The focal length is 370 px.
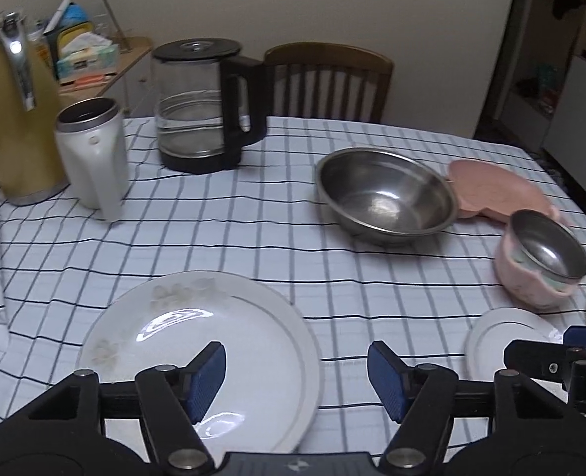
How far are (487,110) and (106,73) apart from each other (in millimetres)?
3134

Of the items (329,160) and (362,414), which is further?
(329,160)

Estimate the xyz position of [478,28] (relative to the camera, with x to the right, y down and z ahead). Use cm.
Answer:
(68.0, -79.1, 109.9)

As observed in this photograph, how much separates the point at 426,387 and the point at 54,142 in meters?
0.54

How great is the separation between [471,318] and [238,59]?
0.41 metres

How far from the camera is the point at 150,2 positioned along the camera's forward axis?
0.99 meters

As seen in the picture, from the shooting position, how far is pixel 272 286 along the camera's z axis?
0.38 m

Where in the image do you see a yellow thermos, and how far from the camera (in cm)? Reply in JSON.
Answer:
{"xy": [19, 128], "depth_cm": 38.6}

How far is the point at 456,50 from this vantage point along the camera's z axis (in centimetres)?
116.4

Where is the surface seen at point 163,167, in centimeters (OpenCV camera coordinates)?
(-19.7, -11.0, 53.9)

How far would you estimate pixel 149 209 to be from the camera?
46.2cm

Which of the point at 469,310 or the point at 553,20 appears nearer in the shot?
the point at 469,310

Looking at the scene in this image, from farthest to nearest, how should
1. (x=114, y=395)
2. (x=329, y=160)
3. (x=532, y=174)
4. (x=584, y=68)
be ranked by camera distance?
(x=584, y=68) → (x=532, y=174) → (x=329, y=160) → (x=114, y=395)

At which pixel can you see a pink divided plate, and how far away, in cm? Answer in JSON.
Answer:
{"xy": [495, 188], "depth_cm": 56.9}

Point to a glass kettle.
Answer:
[202, 103]

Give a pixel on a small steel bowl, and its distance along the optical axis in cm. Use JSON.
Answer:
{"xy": [548, 242], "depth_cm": 41.2}

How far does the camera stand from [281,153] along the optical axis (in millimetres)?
588

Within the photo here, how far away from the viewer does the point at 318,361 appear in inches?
11.20

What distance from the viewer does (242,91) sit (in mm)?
467

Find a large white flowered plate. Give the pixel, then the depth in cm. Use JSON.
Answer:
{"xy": [260, 360], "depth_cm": 30.3}

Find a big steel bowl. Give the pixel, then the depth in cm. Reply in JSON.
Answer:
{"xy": [386, 195], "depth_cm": 52.0}

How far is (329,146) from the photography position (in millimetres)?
619

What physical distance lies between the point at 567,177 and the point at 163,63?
2.71m
